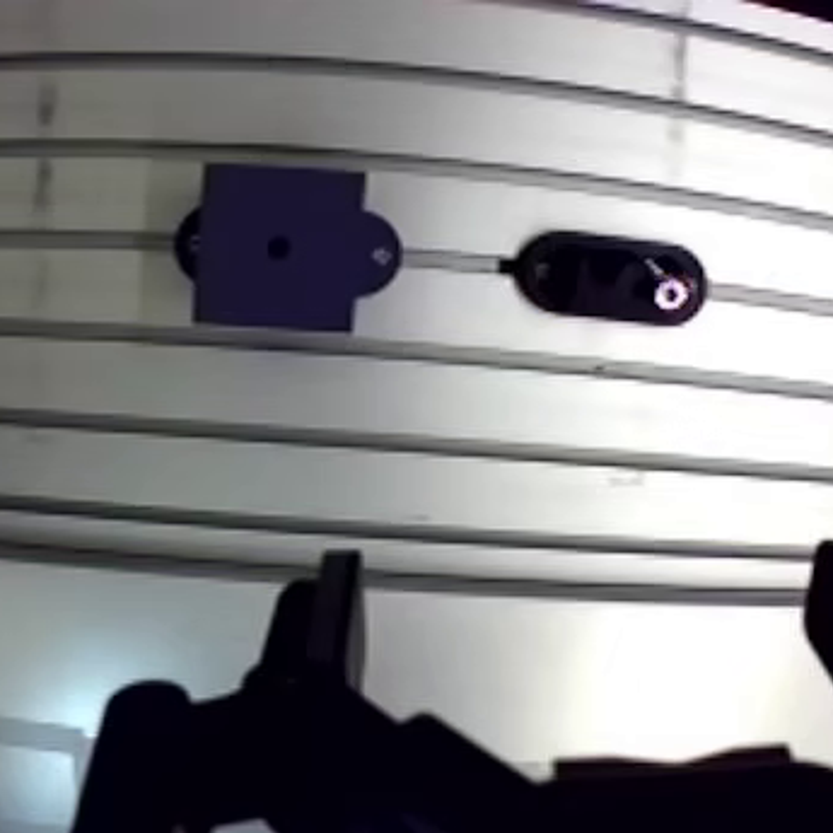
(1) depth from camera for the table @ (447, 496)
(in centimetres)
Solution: 51.2 centimetres.
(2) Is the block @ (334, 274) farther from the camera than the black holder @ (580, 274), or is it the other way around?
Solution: The black holder.
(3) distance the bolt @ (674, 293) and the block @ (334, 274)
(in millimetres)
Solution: 170 millimetres.
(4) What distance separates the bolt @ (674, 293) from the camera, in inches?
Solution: 17.7 inches.
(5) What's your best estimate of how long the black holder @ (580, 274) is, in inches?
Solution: 4.5 inches.
